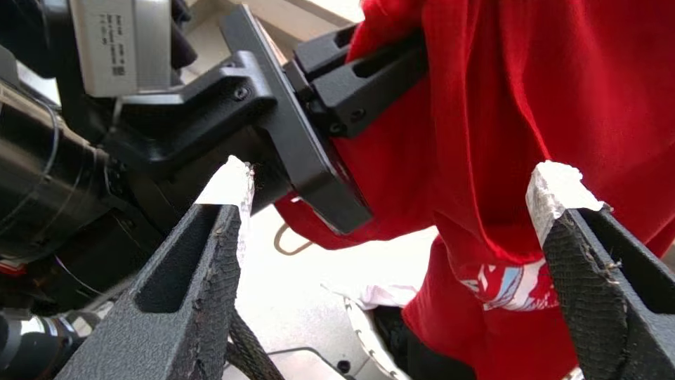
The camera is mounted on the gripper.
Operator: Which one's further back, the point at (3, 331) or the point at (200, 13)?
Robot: The point at (200, 13), by depth.
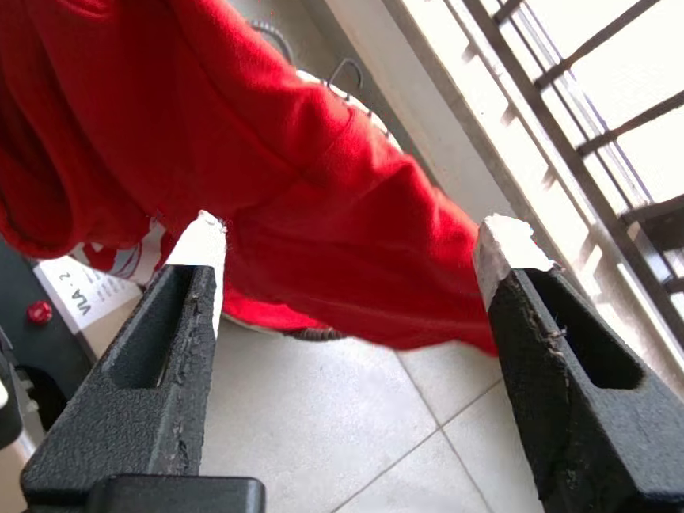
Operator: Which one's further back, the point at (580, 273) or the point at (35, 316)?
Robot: The point at (580, 273), by depth.
